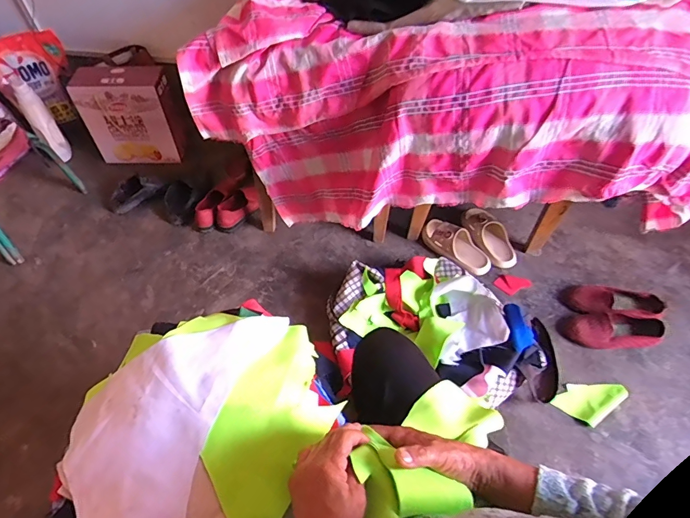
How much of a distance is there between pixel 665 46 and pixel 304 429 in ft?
2.984

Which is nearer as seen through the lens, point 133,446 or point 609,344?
point 133,446

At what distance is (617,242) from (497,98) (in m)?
0.761

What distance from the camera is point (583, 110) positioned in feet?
2.642

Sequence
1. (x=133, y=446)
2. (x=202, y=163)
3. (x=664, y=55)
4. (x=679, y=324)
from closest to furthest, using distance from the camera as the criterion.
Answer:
1. (x=133, y=446)
2. (x=664, y=55)
3. (x=679, y=324)
4. (x=202, y=163)

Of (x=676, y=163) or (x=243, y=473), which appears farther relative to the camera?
(x=676, y=163)

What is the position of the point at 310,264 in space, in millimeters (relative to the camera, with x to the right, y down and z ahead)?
(-106, 16, 1229)

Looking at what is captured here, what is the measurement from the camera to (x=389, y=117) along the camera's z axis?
2.810 ft

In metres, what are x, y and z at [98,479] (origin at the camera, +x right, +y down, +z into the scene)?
(-0.277, 0.247, 0.441)

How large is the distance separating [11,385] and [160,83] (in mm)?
977

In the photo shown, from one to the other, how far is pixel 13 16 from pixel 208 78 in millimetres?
1033

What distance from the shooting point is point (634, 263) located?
4.187 feet

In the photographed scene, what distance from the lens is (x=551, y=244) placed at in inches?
51.02

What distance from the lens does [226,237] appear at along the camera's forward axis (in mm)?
1281

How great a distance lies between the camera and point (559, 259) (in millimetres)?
1277

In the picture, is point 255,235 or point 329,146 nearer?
point 329,146

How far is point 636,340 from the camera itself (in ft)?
3.624

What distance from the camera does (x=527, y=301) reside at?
1187 millimetres

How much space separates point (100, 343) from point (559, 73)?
119.5 centimetres

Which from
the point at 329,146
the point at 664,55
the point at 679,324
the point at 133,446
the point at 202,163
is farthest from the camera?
the point at 202,163

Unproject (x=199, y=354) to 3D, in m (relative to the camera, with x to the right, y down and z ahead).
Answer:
(-0.192, 0.124, 0.528)

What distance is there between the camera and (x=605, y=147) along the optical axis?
839mm

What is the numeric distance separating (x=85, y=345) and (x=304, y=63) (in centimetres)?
89.8
